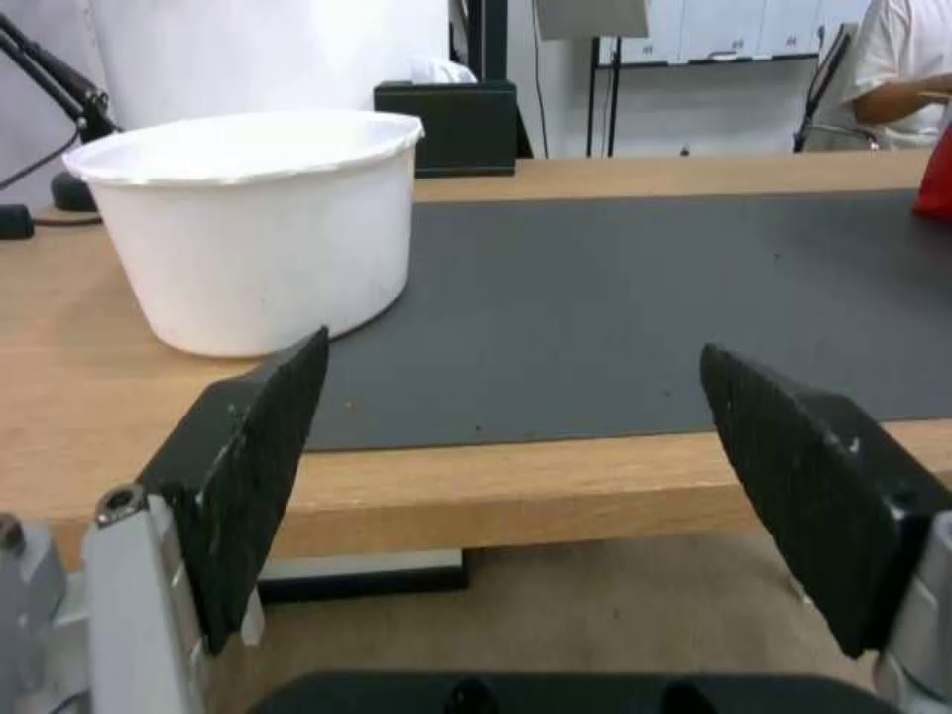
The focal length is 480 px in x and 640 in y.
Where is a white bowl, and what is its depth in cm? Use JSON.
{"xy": [259, 226], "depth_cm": 26.3}
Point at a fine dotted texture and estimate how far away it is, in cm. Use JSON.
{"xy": [546, 320], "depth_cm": 34.1}
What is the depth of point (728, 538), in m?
1.258
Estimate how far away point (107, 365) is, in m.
0.305
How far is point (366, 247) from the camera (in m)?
0.307
